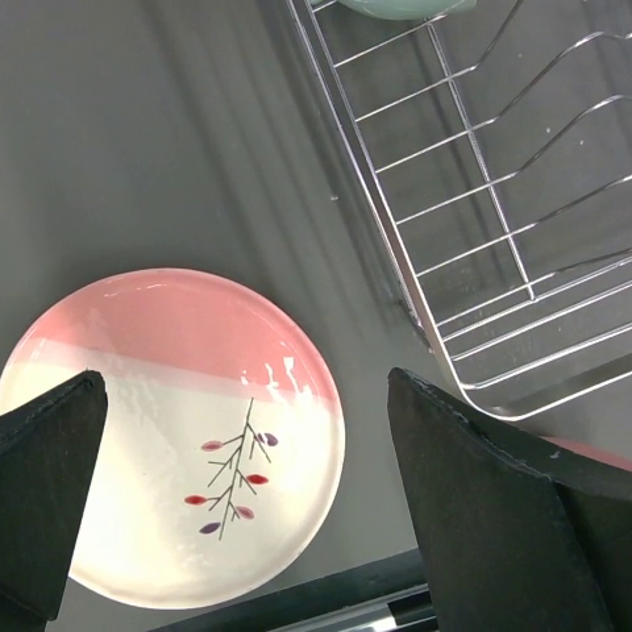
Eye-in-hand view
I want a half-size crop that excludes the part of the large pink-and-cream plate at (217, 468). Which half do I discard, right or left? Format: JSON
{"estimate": "left"}

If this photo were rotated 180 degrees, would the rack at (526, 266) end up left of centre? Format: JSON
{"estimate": "yes"}

